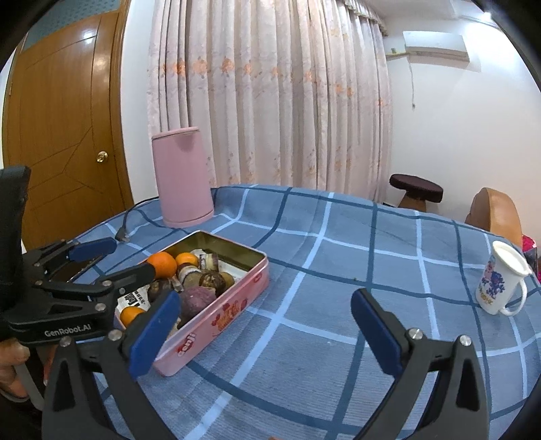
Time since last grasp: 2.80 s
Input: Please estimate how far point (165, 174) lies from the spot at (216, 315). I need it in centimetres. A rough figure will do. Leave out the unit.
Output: 35
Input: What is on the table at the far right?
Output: It is a white mug with a floral pattern.
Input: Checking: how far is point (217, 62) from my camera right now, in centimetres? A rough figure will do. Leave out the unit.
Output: 86
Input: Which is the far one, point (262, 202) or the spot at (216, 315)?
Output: point (262, 202)
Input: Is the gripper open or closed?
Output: The gripper is open.
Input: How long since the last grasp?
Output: 2.80 s
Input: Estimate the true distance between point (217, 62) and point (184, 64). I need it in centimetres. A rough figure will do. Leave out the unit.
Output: 19
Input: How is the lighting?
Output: Bright and even.
